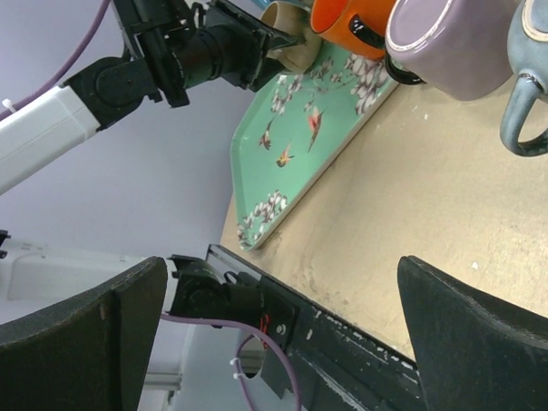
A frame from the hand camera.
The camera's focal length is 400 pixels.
Q: The handle at [528, 90] — how far ahead of the fingertips along the approach axis?
A: About 12.7cm.
Q: Operator check: the handle at [528, 90] left or right of TCP?
A: Right.
